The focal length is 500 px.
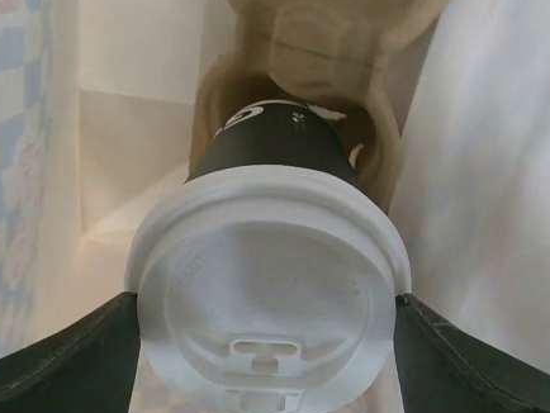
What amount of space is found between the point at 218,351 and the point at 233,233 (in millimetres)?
40

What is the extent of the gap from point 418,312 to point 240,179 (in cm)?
5.6

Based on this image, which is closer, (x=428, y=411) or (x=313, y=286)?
(x=428, y=411)

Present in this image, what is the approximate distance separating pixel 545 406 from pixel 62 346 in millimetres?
87

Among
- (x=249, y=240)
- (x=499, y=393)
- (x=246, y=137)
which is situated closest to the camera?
(x=499, y=393)

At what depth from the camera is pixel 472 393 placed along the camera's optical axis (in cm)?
8.1

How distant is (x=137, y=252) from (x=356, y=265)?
2.28 inches

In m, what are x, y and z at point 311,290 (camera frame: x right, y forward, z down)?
(0.009, 0.128, 0.022)

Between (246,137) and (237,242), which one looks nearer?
(237,242)

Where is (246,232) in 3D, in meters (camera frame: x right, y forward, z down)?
(-0.007, 0.121, 0.006)

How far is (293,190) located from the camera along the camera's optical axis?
0.125m

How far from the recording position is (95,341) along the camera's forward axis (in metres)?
0.108

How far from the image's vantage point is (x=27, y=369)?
8.8 centimetres

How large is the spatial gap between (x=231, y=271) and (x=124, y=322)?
3.0 cm

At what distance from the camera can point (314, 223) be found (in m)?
0.121

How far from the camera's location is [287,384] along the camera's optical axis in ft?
0.462

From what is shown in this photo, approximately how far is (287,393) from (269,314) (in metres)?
0.027

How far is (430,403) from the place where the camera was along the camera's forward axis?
4.14 inches

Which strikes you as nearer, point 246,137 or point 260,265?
point 260,265

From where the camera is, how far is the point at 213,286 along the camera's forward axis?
130 mm

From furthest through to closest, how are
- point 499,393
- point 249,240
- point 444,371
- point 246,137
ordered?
point 246,137
point 249,240
point 444,371
point 499,393

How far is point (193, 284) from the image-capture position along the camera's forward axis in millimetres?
130

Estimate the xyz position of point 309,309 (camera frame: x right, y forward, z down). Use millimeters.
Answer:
(9, 131, 28)
